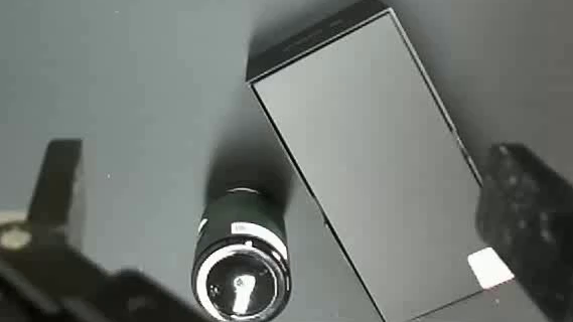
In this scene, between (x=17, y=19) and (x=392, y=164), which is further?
(x=17, y=19)

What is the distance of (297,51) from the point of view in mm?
494

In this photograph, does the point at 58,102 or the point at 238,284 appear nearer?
the point at 238,284

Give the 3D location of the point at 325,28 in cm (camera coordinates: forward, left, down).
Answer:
(51.4, -2.6, -9.1)

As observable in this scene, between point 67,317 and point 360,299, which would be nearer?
point 67,317

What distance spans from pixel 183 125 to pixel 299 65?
12.9 centimetres

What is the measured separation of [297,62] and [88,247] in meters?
0.25

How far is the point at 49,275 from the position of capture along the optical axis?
10.3 centimetres

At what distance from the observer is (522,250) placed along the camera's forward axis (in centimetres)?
15.7

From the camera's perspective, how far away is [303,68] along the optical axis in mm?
479

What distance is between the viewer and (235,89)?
22.00 inches

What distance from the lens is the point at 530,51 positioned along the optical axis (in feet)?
1.83

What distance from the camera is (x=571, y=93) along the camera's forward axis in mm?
570

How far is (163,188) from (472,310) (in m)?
0.26

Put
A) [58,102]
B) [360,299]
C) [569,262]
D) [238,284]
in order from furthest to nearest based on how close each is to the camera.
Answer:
1. [360,299]
2. [58,102]
3. [238,284]
4. [569,262]

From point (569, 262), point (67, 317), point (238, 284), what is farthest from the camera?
point (238, 284)

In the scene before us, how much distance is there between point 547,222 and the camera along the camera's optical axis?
5.78 inches

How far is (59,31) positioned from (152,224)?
0.17 m

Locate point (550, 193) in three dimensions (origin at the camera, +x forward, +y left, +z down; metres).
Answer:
(0.147, -0.047, 0.005)

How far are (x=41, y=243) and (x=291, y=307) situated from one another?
1.705 ft

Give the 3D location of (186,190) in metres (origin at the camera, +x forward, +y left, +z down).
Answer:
(0.584, 0.079, 0.024)

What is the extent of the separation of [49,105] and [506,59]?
0.34m

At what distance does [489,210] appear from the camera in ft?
0.56
